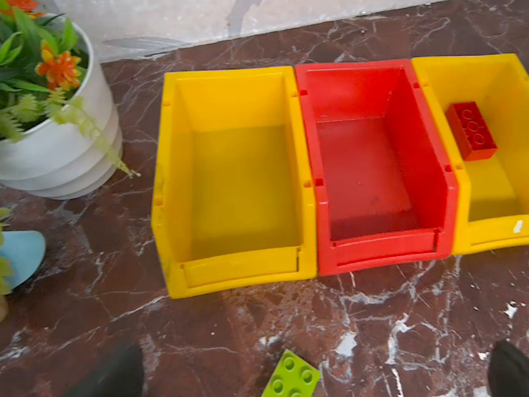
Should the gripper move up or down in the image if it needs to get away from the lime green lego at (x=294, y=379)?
up
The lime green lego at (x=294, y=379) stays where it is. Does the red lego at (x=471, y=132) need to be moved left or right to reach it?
left
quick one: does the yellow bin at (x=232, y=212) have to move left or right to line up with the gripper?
right
